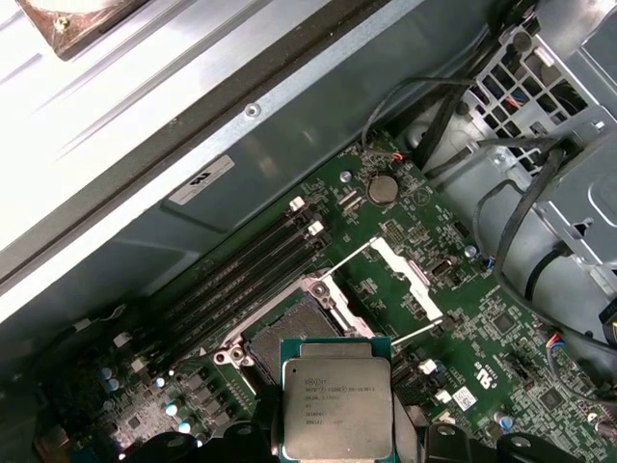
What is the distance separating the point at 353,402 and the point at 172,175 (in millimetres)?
103

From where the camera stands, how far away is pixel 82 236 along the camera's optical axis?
120 millimetres

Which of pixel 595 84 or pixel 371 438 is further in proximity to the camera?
pixel 595 84

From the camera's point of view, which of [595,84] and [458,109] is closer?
[595,84]

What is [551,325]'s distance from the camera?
0.821 feet

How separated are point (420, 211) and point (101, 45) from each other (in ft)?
0.950

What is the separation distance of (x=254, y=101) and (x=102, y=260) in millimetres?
101

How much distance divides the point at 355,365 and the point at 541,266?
190mm

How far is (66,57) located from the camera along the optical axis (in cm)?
31.0

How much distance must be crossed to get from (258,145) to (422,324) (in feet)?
0.555

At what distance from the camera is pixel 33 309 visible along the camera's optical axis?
16.4 centimetres

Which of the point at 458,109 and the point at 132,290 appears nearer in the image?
the point at 132,290

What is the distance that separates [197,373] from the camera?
10.27 inches

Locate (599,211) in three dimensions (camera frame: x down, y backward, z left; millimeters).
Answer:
(-12, -182, -141)

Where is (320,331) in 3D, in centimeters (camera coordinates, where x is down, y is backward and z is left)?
(6.4, -26.0, -0.8)

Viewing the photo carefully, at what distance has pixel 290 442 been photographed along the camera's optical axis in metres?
0.139

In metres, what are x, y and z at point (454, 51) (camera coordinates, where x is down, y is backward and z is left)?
(-0.125, -0.254, -0.098)

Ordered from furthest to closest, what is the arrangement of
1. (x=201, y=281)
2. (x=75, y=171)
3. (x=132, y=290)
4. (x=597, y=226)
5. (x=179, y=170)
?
(x=75, y=171), (x=201, y=281), (x=132, y=290), (x=597, y=226), (x=179, y=170)

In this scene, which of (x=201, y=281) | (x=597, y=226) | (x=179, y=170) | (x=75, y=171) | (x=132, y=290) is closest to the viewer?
(x=179, y=170)

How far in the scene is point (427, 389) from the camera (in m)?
0.248

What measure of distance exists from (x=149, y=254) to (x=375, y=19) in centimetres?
15.3

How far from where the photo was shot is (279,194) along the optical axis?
0.267 metres

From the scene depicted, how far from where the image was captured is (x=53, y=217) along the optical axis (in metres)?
0.122
